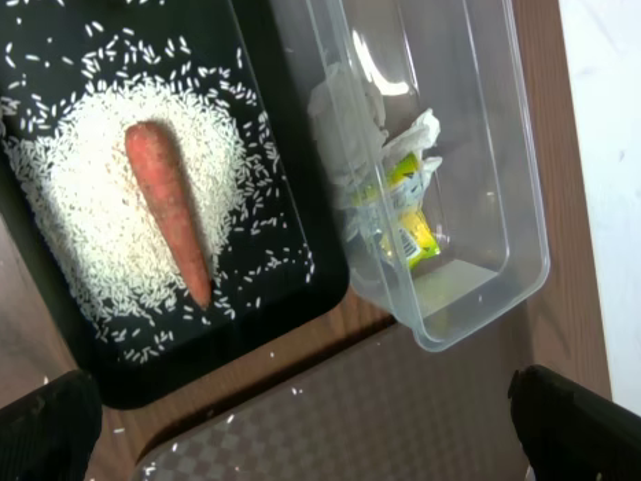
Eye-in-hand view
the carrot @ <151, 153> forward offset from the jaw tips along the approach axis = 8 inches.
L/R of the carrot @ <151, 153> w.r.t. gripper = Left.
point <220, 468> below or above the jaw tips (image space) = Below.
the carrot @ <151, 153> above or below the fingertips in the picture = Above.
